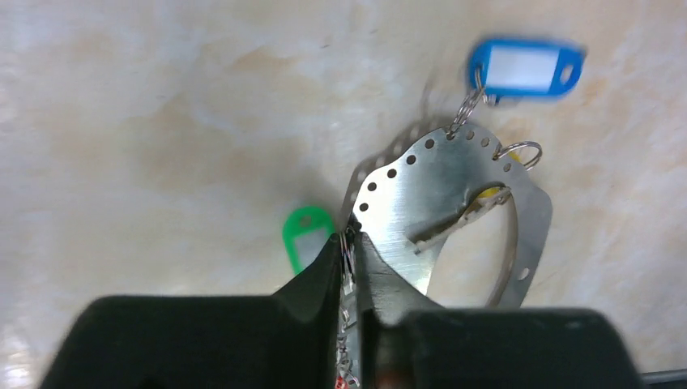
[request] Which direction, left or right from the camera's perspective, does the blue-tagged key located at (521, 68) travel if someone pushes it directly toward the green tag located at (309, 226)?
[reply] Left
[request] Printing this photo line by line beginning at the top, would the blue-tagged key located at (521, 68) start printing later than the green tag located at (309, 226)?
[reply] No
[request] To tow the green tag located at (309, 226) over to the blue-tagged key located at (521, 68), which way should the robot drag it, left or right?
[reply] Right
